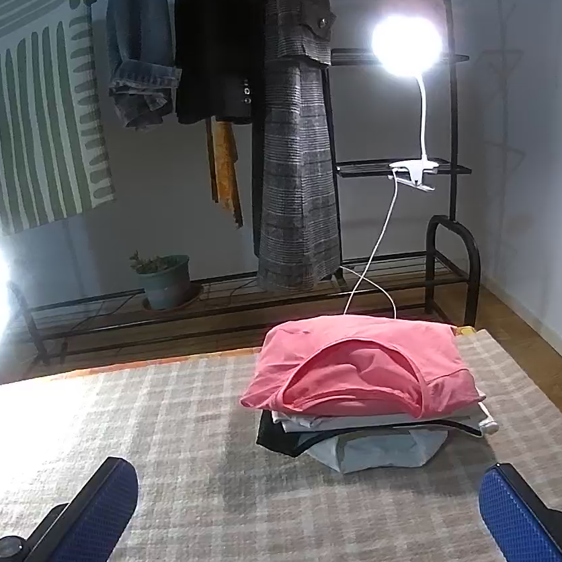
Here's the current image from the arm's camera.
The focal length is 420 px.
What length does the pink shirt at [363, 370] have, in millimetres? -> About 264 mm, I think.
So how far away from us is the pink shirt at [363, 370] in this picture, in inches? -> 20.3 in or so.
